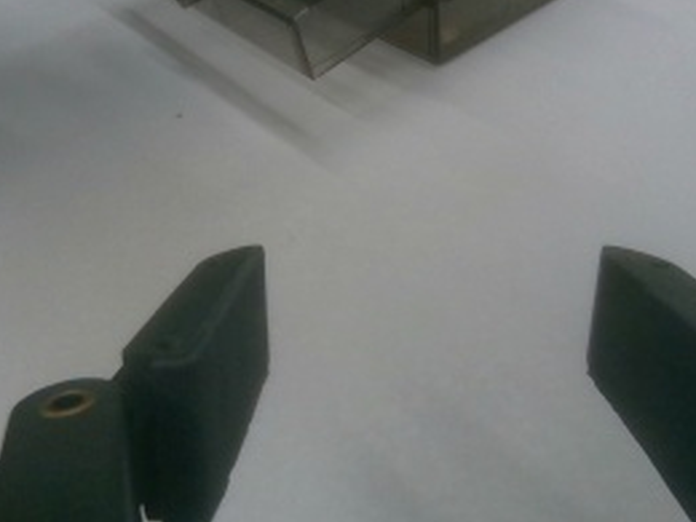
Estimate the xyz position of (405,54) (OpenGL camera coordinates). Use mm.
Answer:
(33, 118, -328)

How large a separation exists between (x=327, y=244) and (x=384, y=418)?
81 mm

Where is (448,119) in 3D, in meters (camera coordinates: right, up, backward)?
(0.051, 0.071, -0.289)

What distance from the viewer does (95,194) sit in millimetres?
285

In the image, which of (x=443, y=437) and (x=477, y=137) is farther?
(x=477, y=137)

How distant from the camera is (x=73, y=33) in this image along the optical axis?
1.276 feet

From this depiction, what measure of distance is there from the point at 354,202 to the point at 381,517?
133 mm

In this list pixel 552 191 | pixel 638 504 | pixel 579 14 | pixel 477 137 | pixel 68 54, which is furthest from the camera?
pixel 68 54

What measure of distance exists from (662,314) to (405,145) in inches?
8.32

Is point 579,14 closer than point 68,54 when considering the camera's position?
Yes

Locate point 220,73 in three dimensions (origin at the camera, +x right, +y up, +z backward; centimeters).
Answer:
(-7.3, 10.9, -33.9)

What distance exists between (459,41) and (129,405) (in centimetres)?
29.8

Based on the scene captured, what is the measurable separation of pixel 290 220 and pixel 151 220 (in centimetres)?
6.5

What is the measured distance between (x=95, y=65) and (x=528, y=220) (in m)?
0.28

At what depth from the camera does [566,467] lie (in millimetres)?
178

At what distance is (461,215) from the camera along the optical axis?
9.71 inches

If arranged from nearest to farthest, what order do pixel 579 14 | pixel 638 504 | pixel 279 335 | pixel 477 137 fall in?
pixel 638 504 → pixel 279 335 → pixel 477 137 → pixel 579 14

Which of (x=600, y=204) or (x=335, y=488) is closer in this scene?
(x=335, y=488)

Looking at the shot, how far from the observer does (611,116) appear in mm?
275

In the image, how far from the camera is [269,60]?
0.34 metres

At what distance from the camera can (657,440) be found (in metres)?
0.08

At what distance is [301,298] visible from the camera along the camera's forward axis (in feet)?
0.76

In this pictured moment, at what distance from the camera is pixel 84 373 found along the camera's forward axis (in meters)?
0.22
